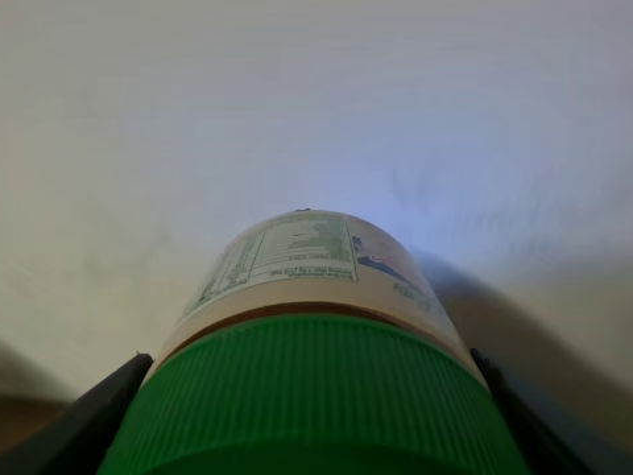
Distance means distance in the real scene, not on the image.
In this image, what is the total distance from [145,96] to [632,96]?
0.576ft

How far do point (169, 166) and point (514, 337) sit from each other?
171 mm

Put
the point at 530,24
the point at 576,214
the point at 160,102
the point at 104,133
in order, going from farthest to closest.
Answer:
1. the point at 104,133
2. the point at 160,102
3. the point at 576,214
4. the point at 530,24

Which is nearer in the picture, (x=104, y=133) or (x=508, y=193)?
(x=508, y=193)

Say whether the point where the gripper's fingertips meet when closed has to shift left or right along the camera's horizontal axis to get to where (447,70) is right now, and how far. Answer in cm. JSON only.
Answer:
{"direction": "right", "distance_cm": 4.5}

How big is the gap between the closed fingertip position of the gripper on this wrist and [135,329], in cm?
22.7

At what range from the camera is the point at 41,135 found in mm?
217

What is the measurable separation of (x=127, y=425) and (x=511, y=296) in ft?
0.499

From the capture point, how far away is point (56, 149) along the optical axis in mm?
219

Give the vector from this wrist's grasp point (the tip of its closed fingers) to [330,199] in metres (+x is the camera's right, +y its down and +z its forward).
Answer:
(0.008, -0.050, 0.083)

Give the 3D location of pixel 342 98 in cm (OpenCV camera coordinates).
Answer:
(0.9, -5.0, 15.3)

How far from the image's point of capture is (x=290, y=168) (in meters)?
0.176

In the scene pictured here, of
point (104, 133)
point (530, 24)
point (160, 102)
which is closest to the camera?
point (530, 24)

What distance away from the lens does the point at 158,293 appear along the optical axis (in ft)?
0.833

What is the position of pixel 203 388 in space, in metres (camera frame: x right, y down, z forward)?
(-0.016, 0.021, 0.060)

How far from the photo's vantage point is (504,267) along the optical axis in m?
0.167

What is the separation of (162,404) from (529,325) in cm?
16.0

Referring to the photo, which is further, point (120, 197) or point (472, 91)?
point (120, 197)

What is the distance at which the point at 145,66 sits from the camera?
174 millimetres

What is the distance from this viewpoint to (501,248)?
163 mm

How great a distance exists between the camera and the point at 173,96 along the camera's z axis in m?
0.177

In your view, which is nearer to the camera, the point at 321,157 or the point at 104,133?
the point at 321,157

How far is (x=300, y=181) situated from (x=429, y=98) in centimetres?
6.1

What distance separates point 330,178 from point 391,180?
0.025 metres

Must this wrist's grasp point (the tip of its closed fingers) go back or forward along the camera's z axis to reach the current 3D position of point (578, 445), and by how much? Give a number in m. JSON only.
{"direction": "back", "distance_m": 0.036}

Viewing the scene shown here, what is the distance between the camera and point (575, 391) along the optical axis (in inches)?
7.41

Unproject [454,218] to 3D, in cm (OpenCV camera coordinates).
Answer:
(5.2, -0.7, 16.4)
